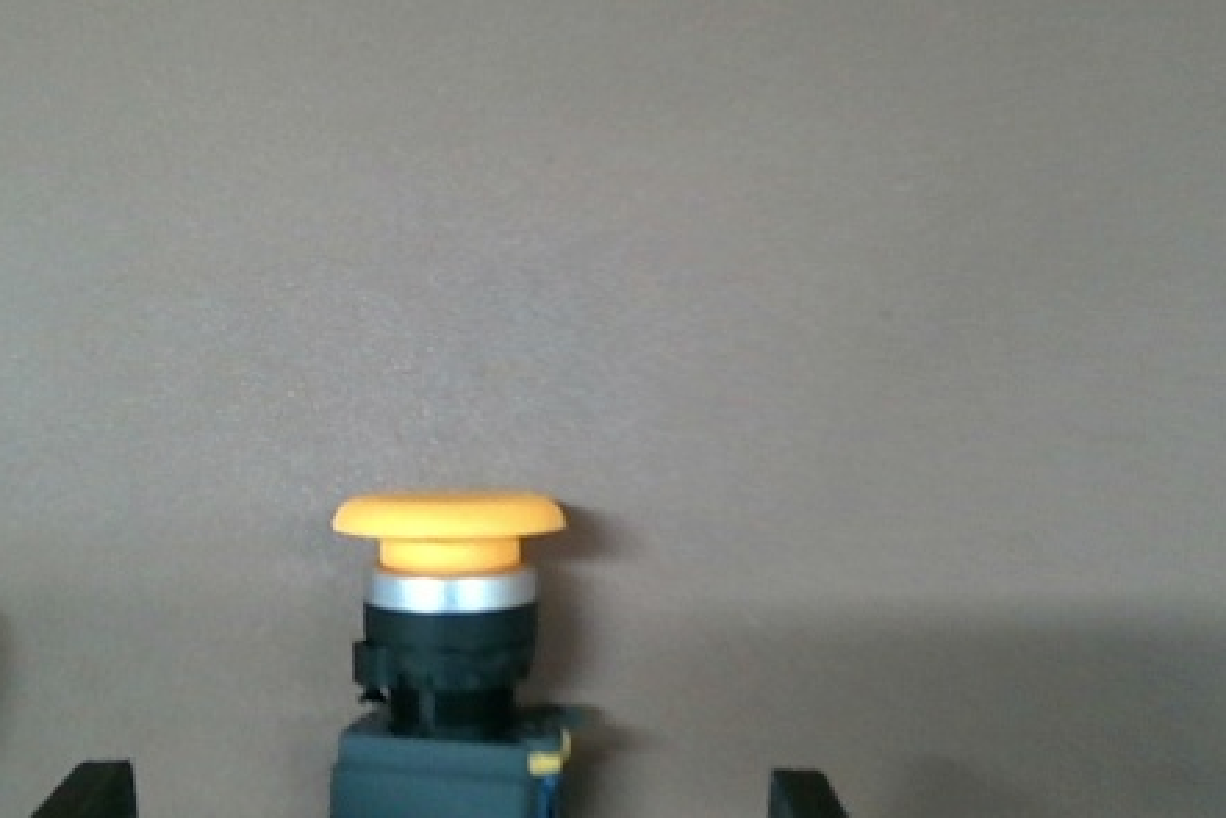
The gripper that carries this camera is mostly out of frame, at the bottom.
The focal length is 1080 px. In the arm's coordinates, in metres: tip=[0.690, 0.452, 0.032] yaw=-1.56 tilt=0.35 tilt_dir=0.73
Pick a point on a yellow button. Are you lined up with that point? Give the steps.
Yellow button: at (445, 700)
Where the gripper would land: (466, 788)
Offset right in the image ≈ -0.005 m
Offset up in the image ≈ 0.013 m
Image right, in the arm's axes = (cos(yaw), sin(yaw)) = (cos(-1.56), sin(-1.56)) = (0.011, -1.000)
Image up, in the arm's axes = (-sin(yaw), cos(yaw)) = (1.000, 0.011)
Move = offset right × image right + offset up × image up = -0.005 × (0.011, -1.000) + 0.013 × (1.000, 0.011) = (0.013, 0.005) m
New position = tip + move = (0.690, 0.452) + (0.013, 0.005) = (0.703, 0.457) m
Distance to move = √(0.013² + 0.005²) = 0.014 m
Lined up (within 0.02 m)? 0.014 < 0.02, so yes
